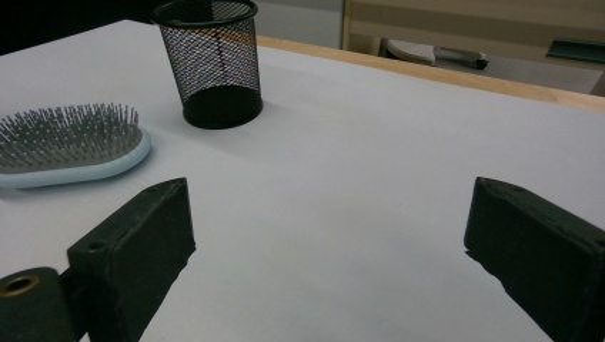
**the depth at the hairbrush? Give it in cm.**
24

